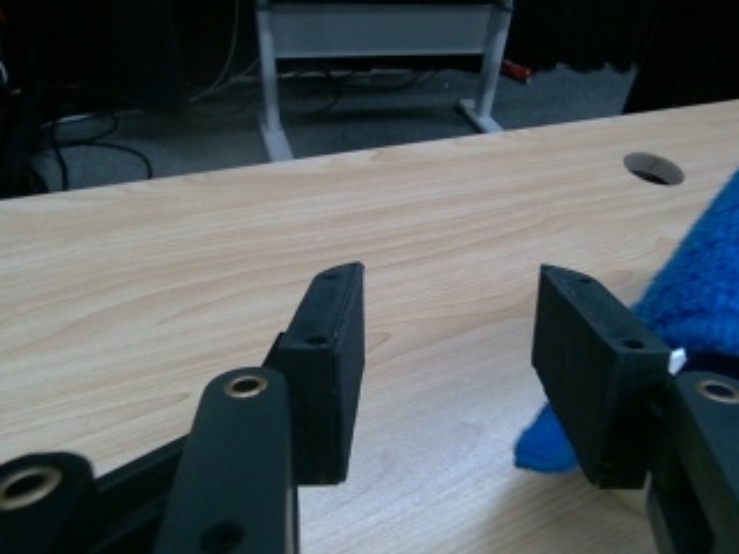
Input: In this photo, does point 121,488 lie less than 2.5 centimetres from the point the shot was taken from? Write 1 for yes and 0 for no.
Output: 0
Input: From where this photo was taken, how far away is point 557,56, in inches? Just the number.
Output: 85.2
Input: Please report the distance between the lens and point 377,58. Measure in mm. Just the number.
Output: 1985
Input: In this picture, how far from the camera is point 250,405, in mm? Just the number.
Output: 67
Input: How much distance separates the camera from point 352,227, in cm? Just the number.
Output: 31.9
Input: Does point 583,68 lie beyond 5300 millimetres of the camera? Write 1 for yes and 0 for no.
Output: 0
